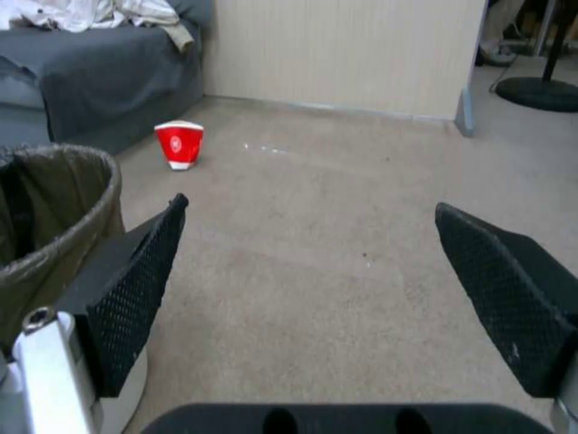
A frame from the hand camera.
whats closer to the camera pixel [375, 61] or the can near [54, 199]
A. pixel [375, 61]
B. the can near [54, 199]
B
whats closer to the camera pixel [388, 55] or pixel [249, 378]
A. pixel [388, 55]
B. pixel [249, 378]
B
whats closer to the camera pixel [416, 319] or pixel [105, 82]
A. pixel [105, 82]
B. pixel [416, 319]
B
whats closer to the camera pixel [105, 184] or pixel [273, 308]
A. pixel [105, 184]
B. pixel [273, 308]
A
